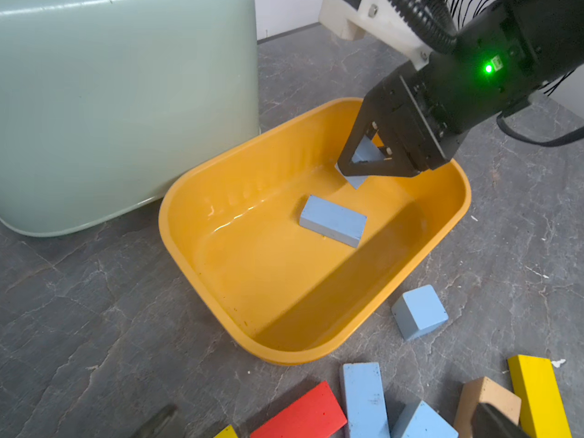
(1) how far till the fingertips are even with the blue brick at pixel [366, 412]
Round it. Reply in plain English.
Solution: The blue brick at pixel [366, 412] is 3 in ahead.
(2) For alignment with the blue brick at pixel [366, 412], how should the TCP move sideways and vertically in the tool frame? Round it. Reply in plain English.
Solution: 1 in to the right and 4 in down to line up with the blue brick at pixel [366, 412].
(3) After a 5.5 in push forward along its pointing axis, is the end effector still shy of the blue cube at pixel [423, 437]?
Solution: Nope.
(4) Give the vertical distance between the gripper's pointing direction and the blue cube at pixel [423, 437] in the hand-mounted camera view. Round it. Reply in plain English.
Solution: Estimate: 4 in down.
